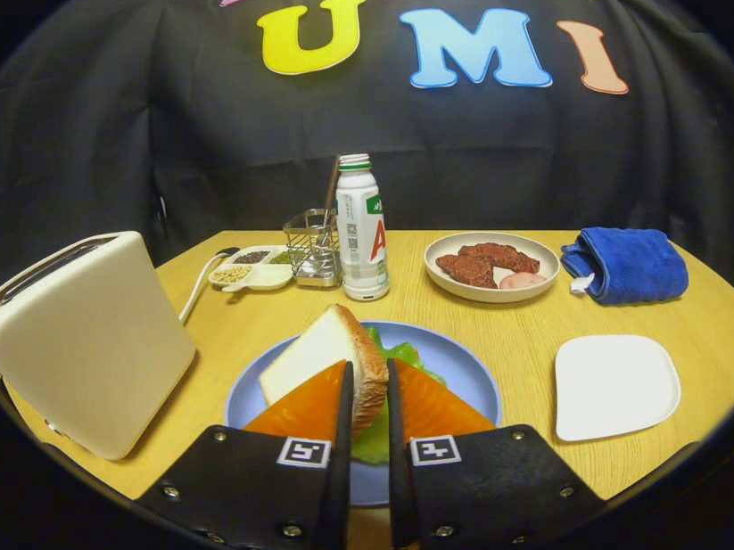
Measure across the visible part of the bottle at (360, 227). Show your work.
Real size ≈ 5.6 cm
Edges: (337, 229), (385, 225)
Apparent size = √((385 - 337)² + (229 - 225)²) = 48 px
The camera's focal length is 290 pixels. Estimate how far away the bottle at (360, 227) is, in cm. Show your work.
Distance from the camera = focal length · real size / apparent size = 290 · 5.6 / 48 = 33.8 cm
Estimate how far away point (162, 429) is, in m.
0.156
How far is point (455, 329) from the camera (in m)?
0.298
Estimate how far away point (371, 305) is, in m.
0.371
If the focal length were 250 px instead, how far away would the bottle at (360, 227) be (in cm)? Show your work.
Distance from the camera = focal length · real size / apparent size = 250 · 5.6 / 48 = 29.2 cm
